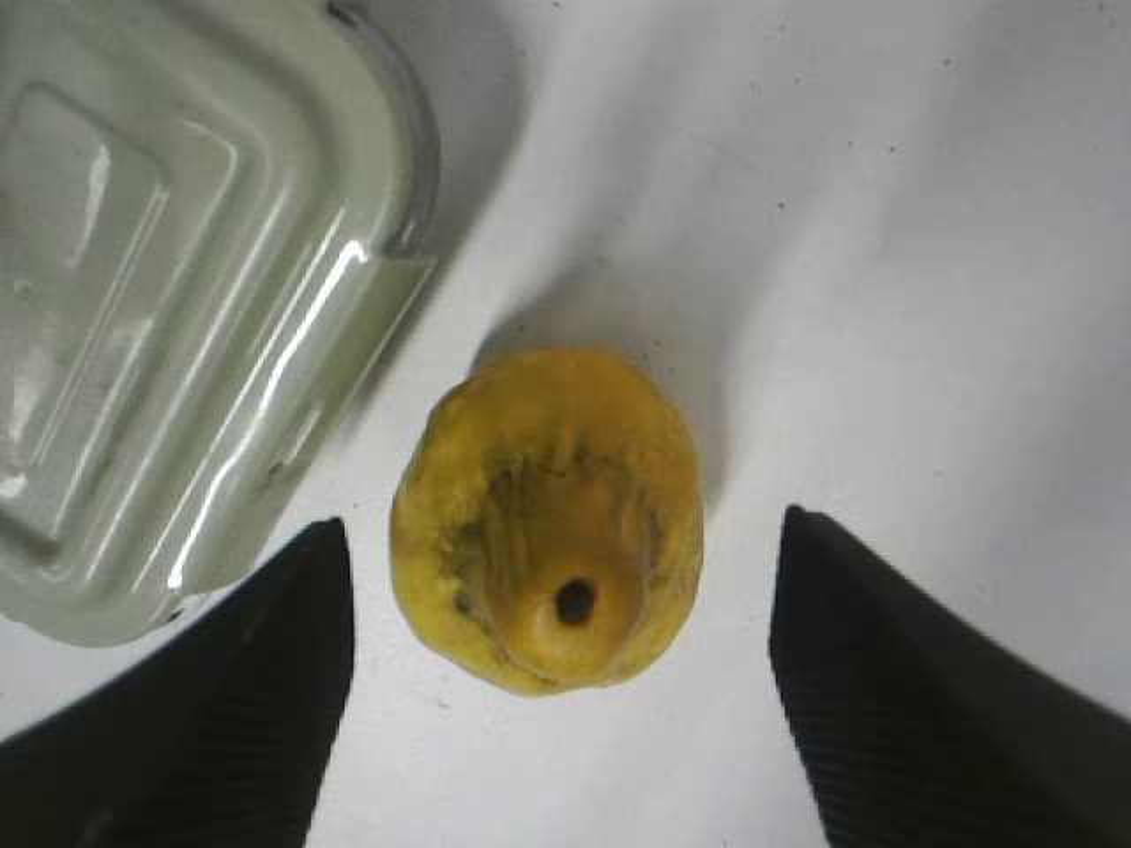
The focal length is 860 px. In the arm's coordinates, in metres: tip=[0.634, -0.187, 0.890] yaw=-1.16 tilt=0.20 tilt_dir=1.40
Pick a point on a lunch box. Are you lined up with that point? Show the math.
Lunch box: at (161, 265)
Spot straight below the gripper: (570, 541)
Error right in the image ~ -0.076 m
Error up in the image ~ 0.035 m
Image right, in the arm's axes = (cos(yaw), sin(yaw)) = (cos(-1.16), sin(-1.16)) = (0.399, -0.917)
Image up, in the arm's axes = (-sin(yaw), cos(yaw)) = (0.917, 0.399)
Move = error right * image right + error up * image up = -0.076 * (0.399, -0.917) + 0.035 * (0.917, 0.399) = (0.002, 0.084) m
New position = tip + move = (0.634, -0.187) + (0.002, 0.084) = (0.636, -0.103) m
Length of the move = sqrt(0.002**2 + 0.084**2) = 0.084 m
Lined up (within 0.02 m)? 0.084 >= 0.02, so no
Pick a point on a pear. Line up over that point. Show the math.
Pear: at (550, 513)
Spot straight below the gripper: (570, 541)
Error right in the image ~ -0.005 m
Error up in the image ~ 0.001 m
Image right, in the arm's axes = (cos(yaw), sin(yaw)) = (cos(-1.16), sin(-1.16)) = (0.399, -0.917)
Image up, in the arm's axes = (-sin(yaw), cos(yaw)) = (0.917, 0.399)
Move = error right * image right + error up * image up = -0.005 * (0.399, -0.917) + 0.001 * (0.917, 0.399) = (-0.001, 0.005) m
New position = tip + move = (0.634, -0.187) + (-0.001, 0.005) = (0.633, -0.182) m
Length of the move = sqrt((-0.001)**2 + 0.005**2) = 0.005 m
Lined up to begin with (within 0.02 m)? 0.005 < 0.02, so yes
